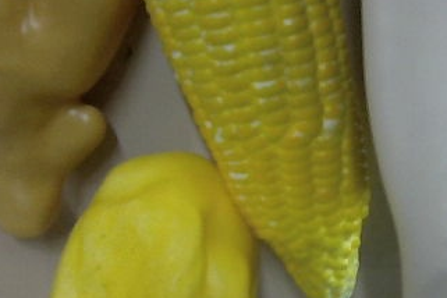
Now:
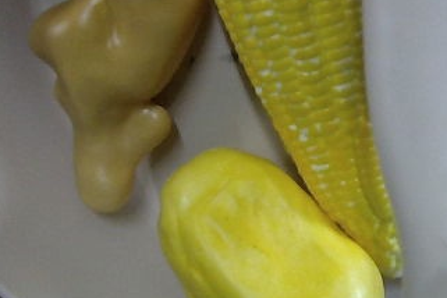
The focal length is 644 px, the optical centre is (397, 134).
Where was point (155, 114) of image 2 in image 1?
[85, 116]
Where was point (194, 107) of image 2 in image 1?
[132, 109]
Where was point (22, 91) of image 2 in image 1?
out of view
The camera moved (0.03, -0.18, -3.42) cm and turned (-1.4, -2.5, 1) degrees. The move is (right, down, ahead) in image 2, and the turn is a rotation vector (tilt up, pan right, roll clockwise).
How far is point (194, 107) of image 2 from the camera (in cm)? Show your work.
Match in image 1: (132, 109)
Lens distortion: small
With the camera's turn undone = (132, 109) rotated by (1.4, 2.5, -1) degrees = (163, 98)
Disparity in x = 163 - 194 = -31 px
Pixels from centre = 163 - 397 = -234 px
Depth = (focal length · move right - pixels from centre · move ahead) / disparity = (644 · 0.03 - (-234) · (-3.42)) / (-31) = (19.32 - 800.28) / (-31) = -780.96 / (-31) = 25.2 cm
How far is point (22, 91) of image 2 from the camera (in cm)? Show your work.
Match in image 1: out of view, so can't triangulate
Depth by eye ≈ 24.0 cm
